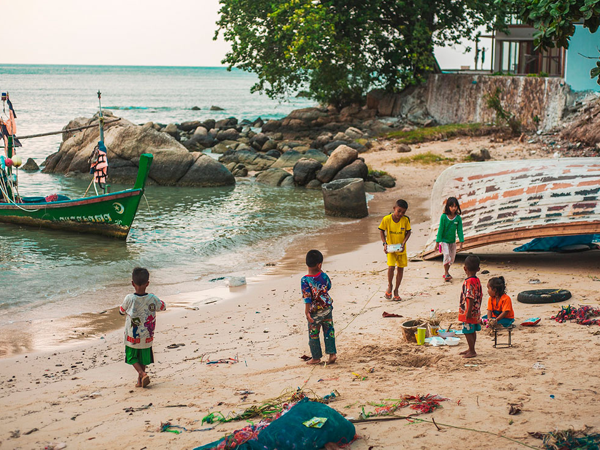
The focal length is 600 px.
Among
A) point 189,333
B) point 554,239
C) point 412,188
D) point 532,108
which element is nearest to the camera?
point 189,333

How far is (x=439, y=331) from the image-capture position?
23.5 ft

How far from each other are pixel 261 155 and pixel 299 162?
20.0 ft

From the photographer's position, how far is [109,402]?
592 cm

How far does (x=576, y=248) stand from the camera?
422 inches

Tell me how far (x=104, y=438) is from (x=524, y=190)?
8.13 m

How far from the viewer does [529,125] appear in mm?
26854

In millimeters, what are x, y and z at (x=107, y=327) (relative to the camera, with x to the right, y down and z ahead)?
(-3024, 1608, 9464)

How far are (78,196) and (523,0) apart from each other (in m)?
21.0

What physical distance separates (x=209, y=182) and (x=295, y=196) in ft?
14.9

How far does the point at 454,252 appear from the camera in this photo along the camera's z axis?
9.98 meters

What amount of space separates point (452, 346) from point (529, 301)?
1968 mm

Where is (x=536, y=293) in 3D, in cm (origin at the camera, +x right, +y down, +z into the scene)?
(322, 94, 819)

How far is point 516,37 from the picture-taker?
34.1 meters

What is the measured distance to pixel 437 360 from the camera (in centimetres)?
631

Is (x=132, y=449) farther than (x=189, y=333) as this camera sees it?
No

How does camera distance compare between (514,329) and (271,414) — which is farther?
(514,329)

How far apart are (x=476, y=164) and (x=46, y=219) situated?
11.9 metres

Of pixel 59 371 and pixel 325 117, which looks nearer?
pixel 59 371

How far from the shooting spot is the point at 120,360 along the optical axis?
301 inches

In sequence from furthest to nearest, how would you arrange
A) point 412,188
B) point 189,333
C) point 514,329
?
point 412,188
point 189,333
point 514,329

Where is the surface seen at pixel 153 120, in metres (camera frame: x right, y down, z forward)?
(-14.10, -10.03, 57.96)

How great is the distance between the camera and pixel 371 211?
18539 millimetres
